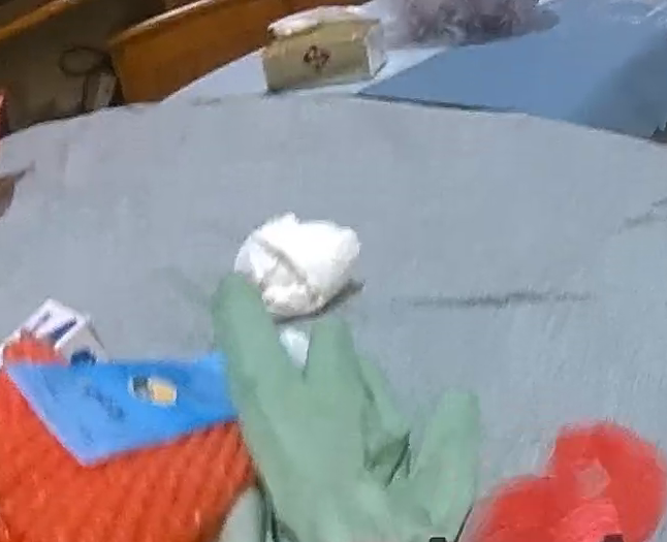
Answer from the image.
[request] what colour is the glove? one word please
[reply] green
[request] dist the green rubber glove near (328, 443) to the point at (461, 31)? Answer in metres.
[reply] 0.650
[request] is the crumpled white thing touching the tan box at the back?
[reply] no, they're apart
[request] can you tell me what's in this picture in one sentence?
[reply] a rubber glove lies on a grey surface near a crumpled white bundle, a blue packet on something orange and textured, a red object and a couple of boxes.
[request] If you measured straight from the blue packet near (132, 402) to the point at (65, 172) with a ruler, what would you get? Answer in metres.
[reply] 0.579
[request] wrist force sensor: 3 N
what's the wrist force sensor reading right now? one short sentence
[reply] the wrist force sensor reads 3 N.
